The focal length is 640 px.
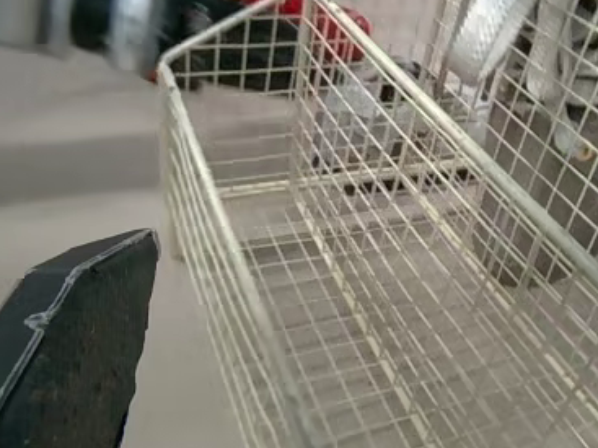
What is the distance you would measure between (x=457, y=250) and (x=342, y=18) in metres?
0.15

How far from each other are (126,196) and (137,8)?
0.10 metres

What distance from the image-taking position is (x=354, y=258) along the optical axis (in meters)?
0.34

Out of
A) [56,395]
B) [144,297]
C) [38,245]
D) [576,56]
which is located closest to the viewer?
[56,395]

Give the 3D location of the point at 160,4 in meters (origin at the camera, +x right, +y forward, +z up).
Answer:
(-0.070, 0.320, 0.110)

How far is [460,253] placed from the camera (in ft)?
1.13

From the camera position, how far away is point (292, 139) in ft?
1.16

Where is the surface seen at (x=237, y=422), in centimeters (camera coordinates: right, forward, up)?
(-2.4, 25.6, -7.7)

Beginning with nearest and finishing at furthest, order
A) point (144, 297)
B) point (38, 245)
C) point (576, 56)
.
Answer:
point (144, 297) < point (576, 56) < point (38, 245)

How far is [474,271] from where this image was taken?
33.5 centimetres

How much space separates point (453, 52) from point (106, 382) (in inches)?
5.88

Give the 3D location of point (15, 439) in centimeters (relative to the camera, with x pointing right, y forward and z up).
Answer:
(-2.7, 6.3, -2.0)

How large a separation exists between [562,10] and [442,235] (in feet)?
0.52

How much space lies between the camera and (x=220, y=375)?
0.901 ft

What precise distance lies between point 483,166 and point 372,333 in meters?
0.14

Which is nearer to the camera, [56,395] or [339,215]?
[56,395]

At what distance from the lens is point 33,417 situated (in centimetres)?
6.6

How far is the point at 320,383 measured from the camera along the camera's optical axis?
275mm

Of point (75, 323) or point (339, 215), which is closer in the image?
point (75, 323)

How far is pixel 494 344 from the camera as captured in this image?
0.30 metres

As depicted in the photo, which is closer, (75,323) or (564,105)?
(75,323)

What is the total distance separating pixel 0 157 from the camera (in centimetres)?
37.8

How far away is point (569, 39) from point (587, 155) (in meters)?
0.04
